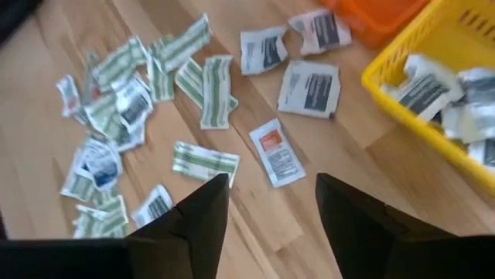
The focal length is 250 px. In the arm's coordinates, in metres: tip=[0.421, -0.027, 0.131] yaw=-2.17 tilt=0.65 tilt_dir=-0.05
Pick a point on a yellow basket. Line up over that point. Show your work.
Yellow basket: pixel (456, 46)
Where the gripper would land: (317, 184)
Gap right in the image ≈ 0.118 m
Gap up in the image ≈ 0.112 m
Image right, in the arm's axes = (cos(yaw), sin(yaw)) = (cos(-2.17), sin(-2.17)) = (-0.564, -0.826)
Image up, in the arm's axes = (-sin(yaw), cos(yaw)) = (0.826, -0.564)
Move = gap right * image right + gap up * image up = 0.118 * (-0.564, -0.826) + 0.112 * (0.826, -0.564) = (0.026, -0.161) m
Goal = tip + move = (0.421, -0.027) + (0.026, -0.161) = (0.447, -0.188) m
Distance to move = sqrt(0.026^2 + (-0.161)^2) = 0.163 m
Lined up already (within 0.02 m)? 0.163 >= 0.02, so no
